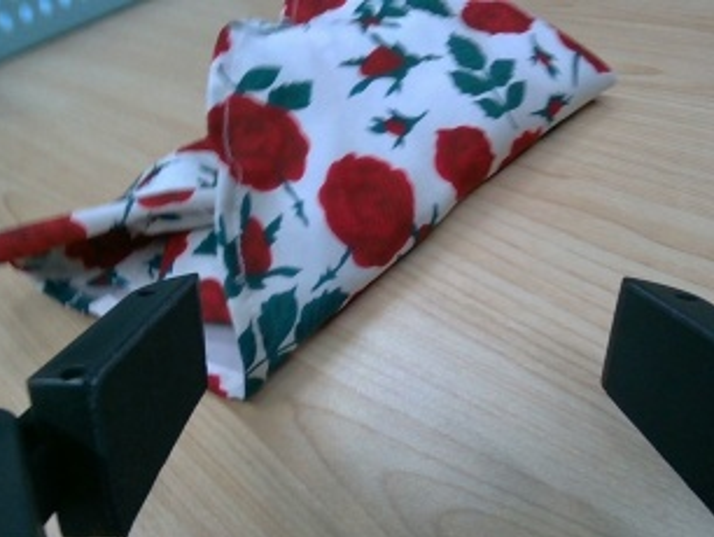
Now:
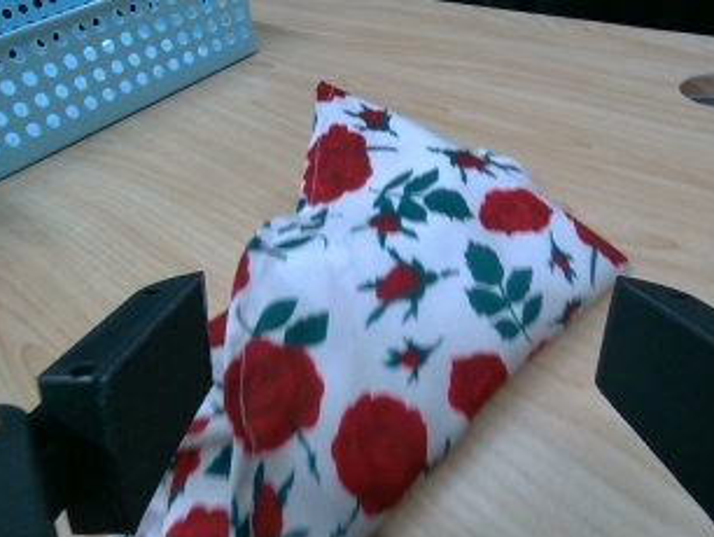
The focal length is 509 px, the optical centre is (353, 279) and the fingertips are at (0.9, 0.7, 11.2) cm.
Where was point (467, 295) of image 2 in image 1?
[450, 76]
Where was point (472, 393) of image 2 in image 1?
[458, 162]
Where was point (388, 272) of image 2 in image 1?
[370, 52]
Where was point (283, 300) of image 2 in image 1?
[266, 66]
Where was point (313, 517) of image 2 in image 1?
[302, 258]
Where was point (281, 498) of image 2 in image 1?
[268, 234]
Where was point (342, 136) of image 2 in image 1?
out of view
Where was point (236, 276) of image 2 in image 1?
[217, 44]
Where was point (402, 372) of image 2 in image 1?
[387, 138]
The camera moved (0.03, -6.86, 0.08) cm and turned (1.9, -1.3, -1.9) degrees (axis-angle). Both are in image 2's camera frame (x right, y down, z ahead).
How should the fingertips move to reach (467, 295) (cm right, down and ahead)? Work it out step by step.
In image 1: (450, 76)
Lens distortion: small
Corrected for the turn = (450, 76) rotated by (-1.9, 1.3, 1.9) degrees = (467, 98)
Parallax in y = 98 - 295 = -197 px
Pixels from centre = 98 - 279 = -181 px
Depth = (focal length * move down - pixels from centre * move ahead) / parallax = (509 * (-6.86) - (-181) * 0.08) / (-197) = (-3491.74 - (-14.48)) / (-197) = -3477.26 / (-197) = 17.7 cm
Right of the camera = (x - centre x) * depth / focal length = (467 - 353) * 17.7 / 509 = 4.0 cm
Down from the camera = (y - centre y) * depth / focal length = (295 - 279) * 17.7 / 509 = 0.6 cm
Offset = (right, down, depth) - fingertips = (4.0, 0.6, 17.7) - (0.9, 0.7, 11.2) = (3.1, -0.1, 6.5) cm
Between the fingers? no
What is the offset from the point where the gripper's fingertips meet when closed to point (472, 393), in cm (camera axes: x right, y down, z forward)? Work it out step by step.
In image 1: (458, 162)
Lens distortion: small
Corrected for the turn = (458, 162) rotated by (-1.9, 1.3, 1.9) degrees = (473, 183)
Parallax in y = 183 - 393 = -210 px
Pixels from centre = 183 - 279 = -96 px
Depth = (focal length * move down - pixels from centre * move ahead) / parallax = (509 * (-6.86) - (-96) * 0.08) / (-210) = (-3491.74 - (-7.68)) / (-210) = -3484.06 / (-210) = 16.6 cm
Right of the camera = (x - centre x) * depth / focal length = (472 - 353) * 16.6 / 509 = 3.9 cm
Down from the camera = (y - centre y) * depth / focal length = (393 - 279) * 16.6 / 509 = 3.7 cm
Offset = (right, down, depth) - fingertips = (3.9, 3.7, 16.6) - (0.9, 0.7, 11.2) = (3.0, 3.0, 5.4) cm
Between the fingers? no
